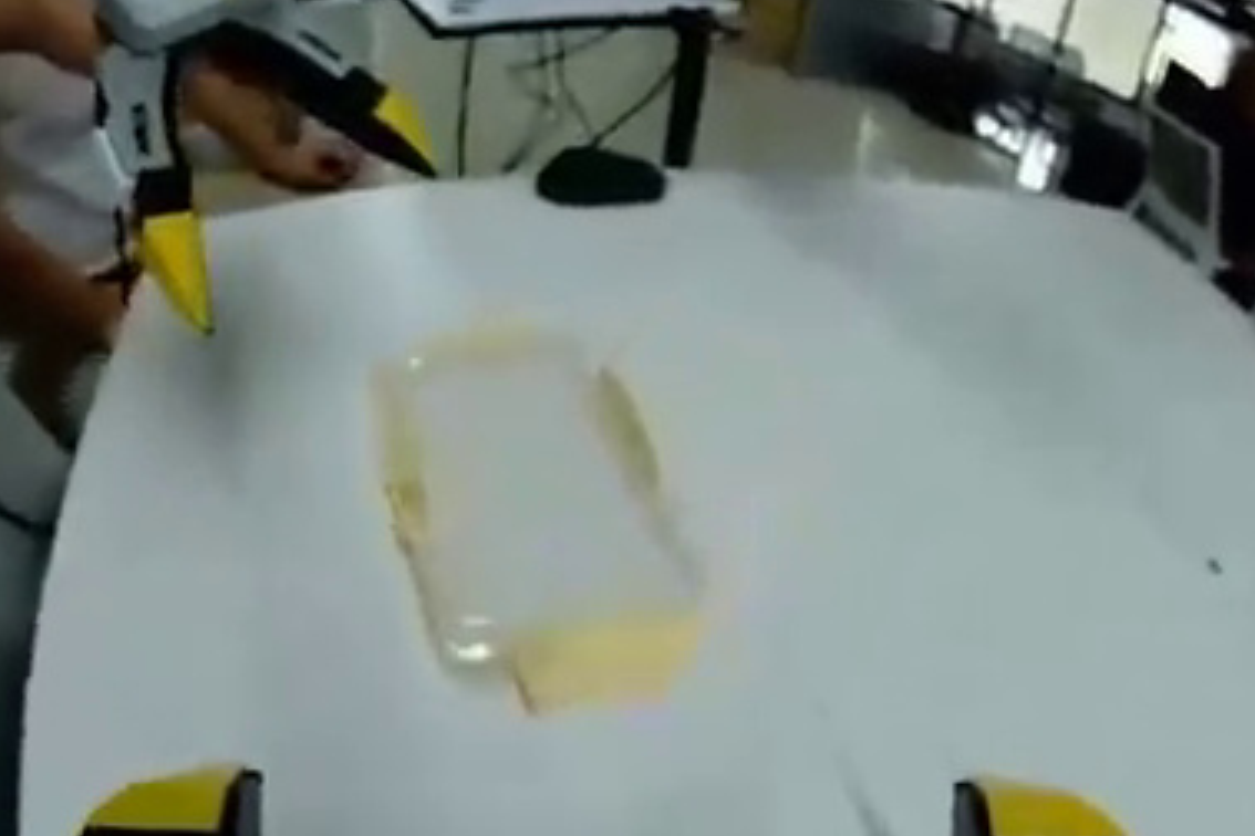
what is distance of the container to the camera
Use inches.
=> 11 inches
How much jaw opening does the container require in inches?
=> 4 inches
